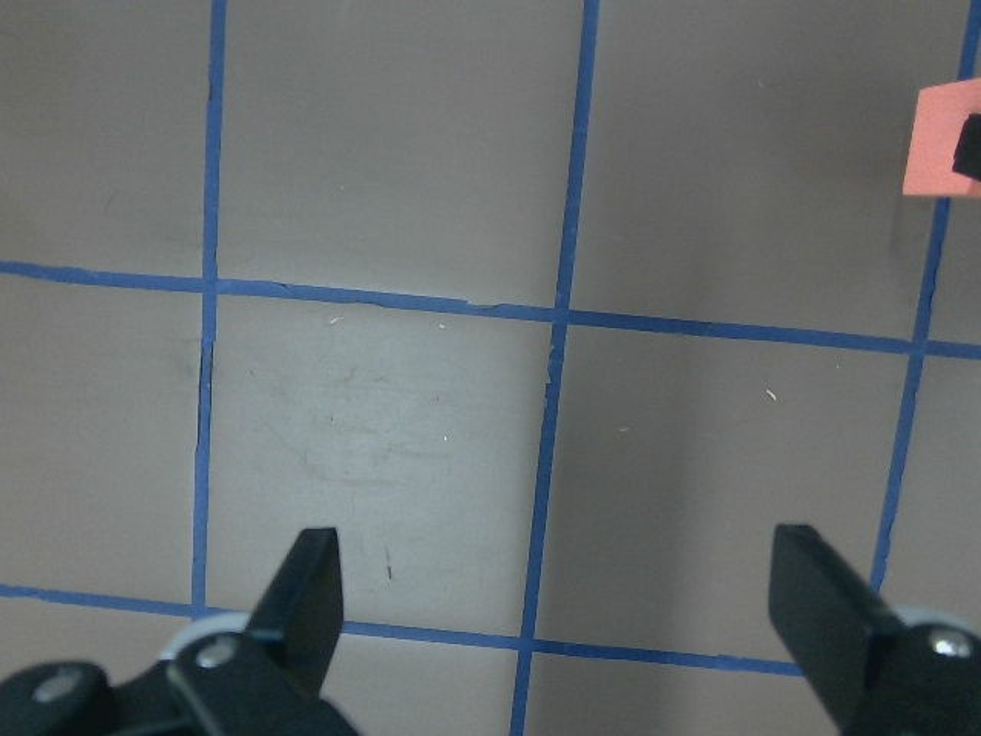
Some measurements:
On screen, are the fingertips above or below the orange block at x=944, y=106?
Below.
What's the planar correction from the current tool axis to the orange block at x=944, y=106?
22.7 centimetres to the right, 13.0 centimetres up.
